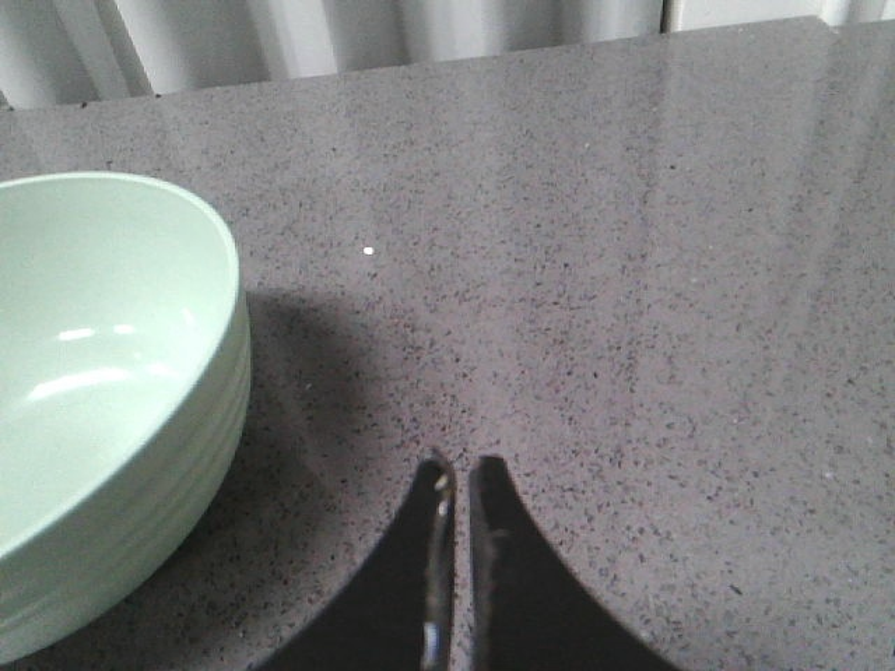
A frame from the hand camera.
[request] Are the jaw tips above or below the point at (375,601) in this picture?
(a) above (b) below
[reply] a
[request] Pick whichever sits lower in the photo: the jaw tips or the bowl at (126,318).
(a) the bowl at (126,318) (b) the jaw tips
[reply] b
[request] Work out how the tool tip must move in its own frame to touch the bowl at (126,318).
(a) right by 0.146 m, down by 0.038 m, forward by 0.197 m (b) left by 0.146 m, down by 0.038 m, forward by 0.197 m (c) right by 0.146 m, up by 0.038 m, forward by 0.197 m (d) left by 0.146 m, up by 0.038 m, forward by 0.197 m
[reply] b
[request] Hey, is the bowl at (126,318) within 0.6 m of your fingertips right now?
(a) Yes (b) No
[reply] a
